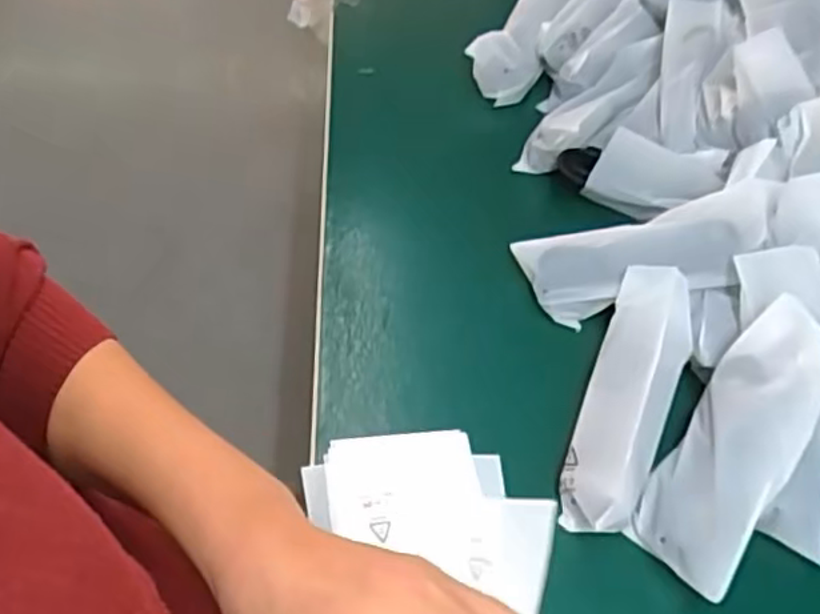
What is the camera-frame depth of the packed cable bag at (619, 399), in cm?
40.4
